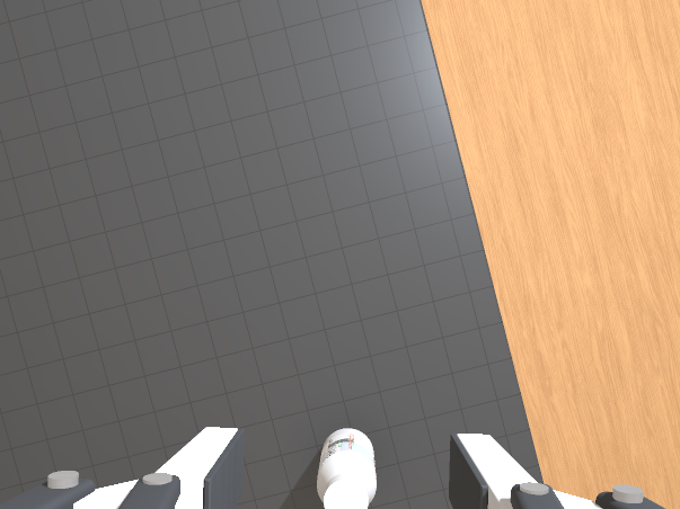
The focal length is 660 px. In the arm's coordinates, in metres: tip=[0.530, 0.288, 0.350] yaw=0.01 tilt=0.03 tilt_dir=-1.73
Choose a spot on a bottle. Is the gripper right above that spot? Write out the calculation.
Bottle: at (346, 475)
Where the gripper would land: (352, 309)
Offset right in the picture ≈ 0.000 m
Offset up in the picture ≈ -0.105 m
Picture right, in the arm's axes = (cos(yaw), sin(yaw)) = (cos(0.01), sin(0.01)) = (1.000, 0.010)
Picture up, in the arm's axes = (-sin(yaw), cos(yaw)) = (-0.010, 1.000)
Move = offset right * picture right + offset up * picture up = 0.000 * (1.000, 0.010) + (-0.105) * (-0.010, 1.000) = (0.001, -0.105) m
Target = tip + move = (0.530, 0.288) + (0.001, -0.105) = (0.531, 0.183) m
Distance to move = sqrt(0.001^2 + (-0.105)^2) = 0.105 m
Lined up (within 0.02 m)? 0.105 >= 0.02, so no
